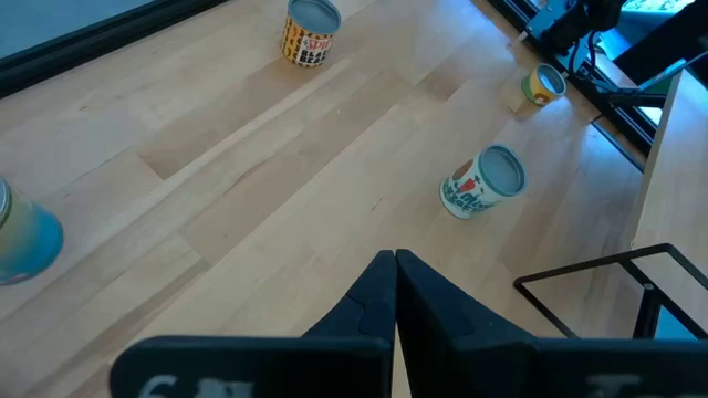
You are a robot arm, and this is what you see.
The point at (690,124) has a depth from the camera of 18.7 inches.
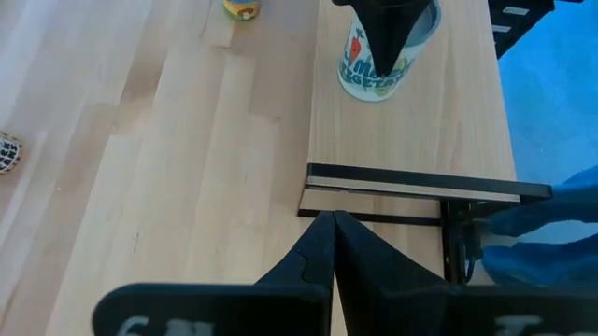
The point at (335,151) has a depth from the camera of 10.9 inches.
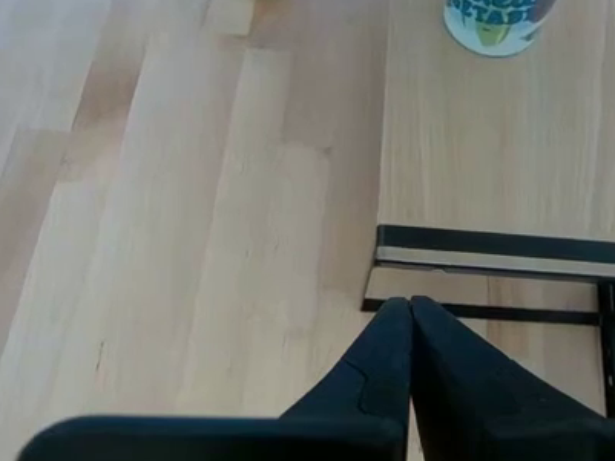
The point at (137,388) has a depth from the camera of 15.4 inches.
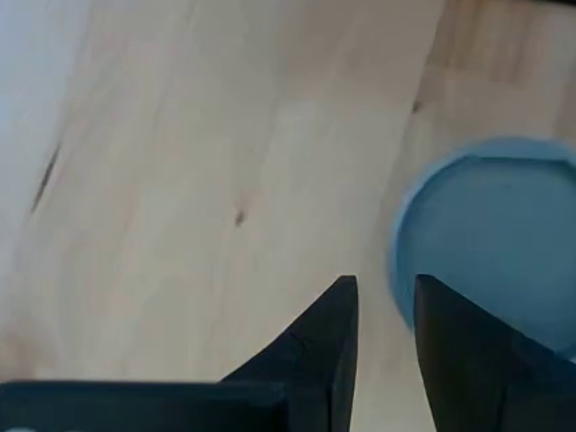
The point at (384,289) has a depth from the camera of 6.0 inches.
